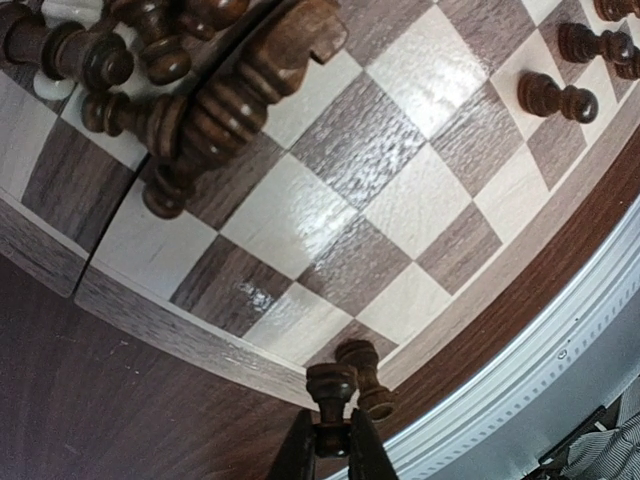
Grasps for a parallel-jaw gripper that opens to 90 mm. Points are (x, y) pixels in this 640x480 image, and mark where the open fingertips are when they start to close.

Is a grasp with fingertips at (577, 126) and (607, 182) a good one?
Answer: No

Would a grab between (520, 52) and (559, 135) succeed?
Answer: Yes

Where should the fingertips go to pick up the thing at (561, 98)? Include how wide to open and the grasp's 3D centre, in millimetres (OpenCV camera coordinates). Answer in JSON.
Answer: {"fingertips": [[535, 146], [548, 42]], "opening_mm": 37, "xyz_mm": [72, -52, 90]}

